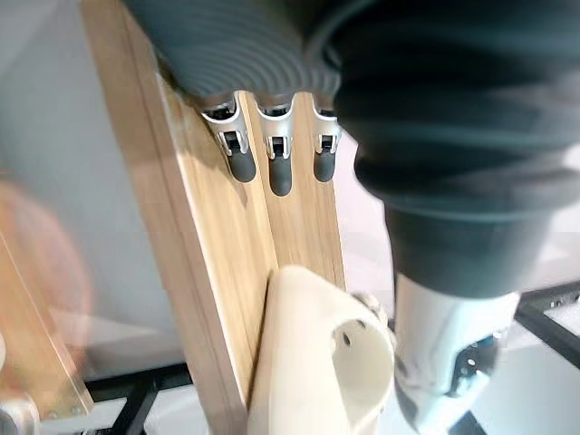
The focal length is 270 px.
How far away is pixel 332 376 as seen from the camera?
12.1cm

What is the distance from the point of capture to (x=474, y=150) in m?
0.048

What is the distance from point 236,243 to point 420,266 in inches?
3.34

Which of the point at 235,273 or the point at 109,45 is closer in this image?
the point at 109,45

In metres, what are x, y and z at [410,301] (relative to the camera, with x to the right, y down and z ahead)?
(0.027, 0.019, 0.068)

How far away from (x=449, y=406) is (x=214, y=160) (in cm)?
11.6

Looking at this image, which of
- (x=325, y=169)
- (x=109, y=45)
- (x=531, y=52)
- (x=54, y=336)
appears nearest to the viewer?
(x=531, y=52)

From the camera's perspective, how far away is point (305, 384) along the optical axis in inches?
4.21

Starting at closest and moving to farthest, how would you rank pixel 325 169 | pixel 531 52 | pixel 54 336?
pixel 531 52
pixel 325 169
pixel 54 336

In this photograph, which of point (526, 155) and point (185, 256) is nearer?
point (526, 155)

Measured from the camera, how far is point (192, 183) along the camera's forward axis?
7.9 centimetres

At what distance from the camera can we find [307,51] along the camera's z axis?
63 millimetres

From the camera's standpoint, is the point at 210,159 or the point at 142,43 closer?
the point at 142,43

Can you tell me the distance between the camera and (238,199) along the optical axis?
0.489 ft

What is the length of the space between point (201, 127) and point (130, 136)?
3.2cm

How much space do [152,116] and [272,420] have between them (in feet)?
0.327

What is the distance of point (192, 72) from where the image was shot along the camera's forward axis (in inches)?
2.82

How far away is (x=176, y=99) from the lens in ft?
0.249

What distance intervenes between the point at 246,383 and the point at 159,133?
0.302 feet

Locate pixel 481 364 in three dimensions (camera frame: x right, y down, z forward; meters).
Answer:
(0.046, 0.035, 0.069)

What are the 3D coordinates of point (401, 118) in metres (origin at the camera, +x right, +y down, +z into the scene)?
(0.018, -0.019, 0.049)

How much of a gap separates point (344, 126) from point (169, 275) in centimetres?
6.6

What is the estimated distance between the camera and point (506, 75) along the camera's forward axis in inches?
1.66
